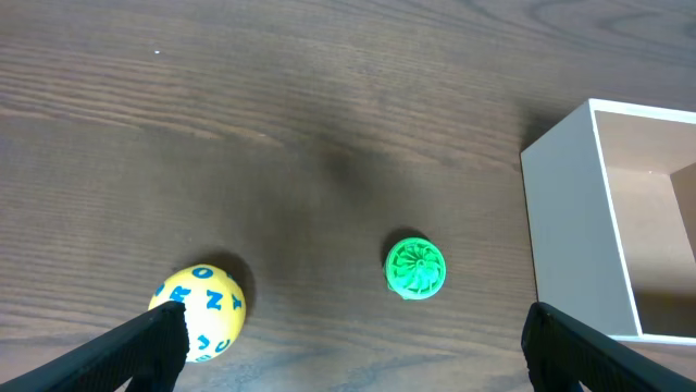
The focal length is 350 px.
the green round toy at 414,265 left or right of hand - right
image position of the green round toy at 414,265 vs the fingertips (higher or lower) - higher
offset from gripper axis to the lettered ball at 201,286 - left 4.0 in; down 3.5 in
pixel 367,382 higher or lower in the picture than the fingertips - lower
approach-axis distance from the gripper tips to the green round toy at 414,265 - 6.7 in
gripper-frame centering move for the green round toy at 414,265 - right 2.1 in; down 4.3 in
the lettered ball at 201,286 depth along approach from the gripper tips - 4.6 in
